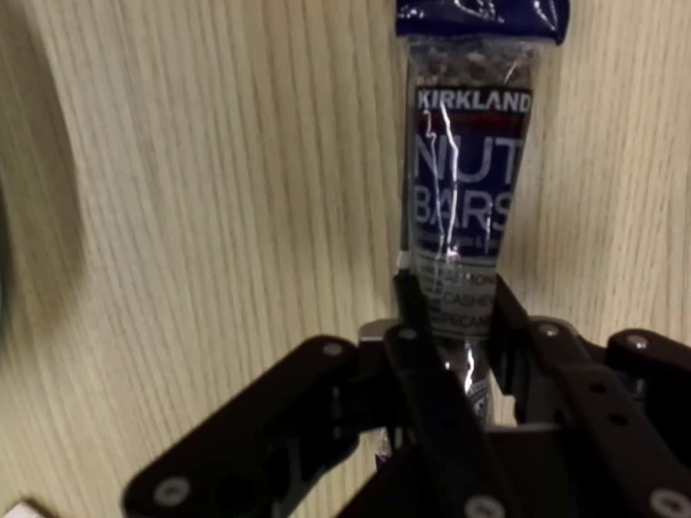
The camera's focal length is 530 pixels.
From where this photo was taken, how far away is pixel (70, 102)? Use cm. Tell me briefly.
Pixel (70, 102) is at a depth of 16.5 centimeters.

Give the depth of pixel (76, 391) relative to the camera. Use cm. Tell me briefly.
Measured from the camera, pixel (76, 391) is 20.1 centimeters away.

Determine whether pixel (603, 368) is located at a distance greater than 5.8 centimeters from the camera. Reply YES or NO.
YES

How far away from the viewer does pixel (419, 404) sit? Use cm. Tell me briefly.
The depth of pixel (419, 404) is 9.3 centimeters.

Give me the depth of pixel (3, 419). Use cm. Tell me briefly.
Along the camera's viewing axis, pixel (3, 419) is 20.7 centimeters out.

